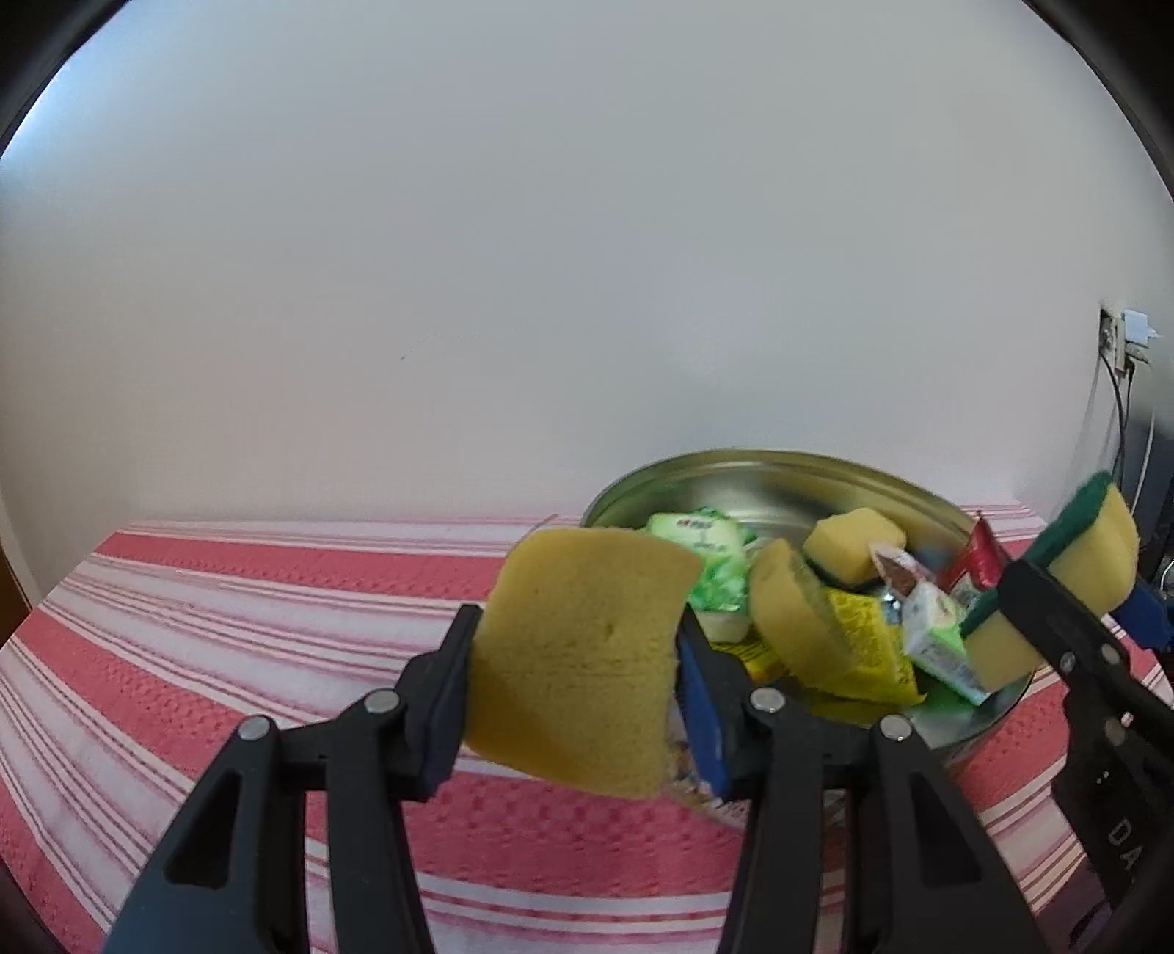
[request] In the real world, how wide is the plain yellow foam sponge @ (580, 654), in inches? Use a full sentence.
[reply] For the plain yellow foam sponge @ (580, 654), the width is 1.9 in.
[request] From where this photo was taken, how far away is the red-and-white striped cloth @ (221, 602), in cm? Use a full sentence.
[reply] The red-and-white striped cloth @ (221, 602) lies at roughly 25.3 cm from the camera.
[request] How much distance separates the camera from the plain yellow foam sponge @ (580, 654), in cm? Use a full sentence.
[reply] Seen from the camera, the plain yellow foam sponge @ (580, 654) lies at a depth of 9.8 cm.
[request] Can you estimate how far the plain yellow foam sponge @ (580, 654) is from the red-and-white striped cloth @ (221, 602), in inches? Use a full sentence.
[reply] Measured point to point, the red-and-white striped cloth @ (221, 602) and the plain yellow foam sponge @ (580, 654) are 12.3 in apart.
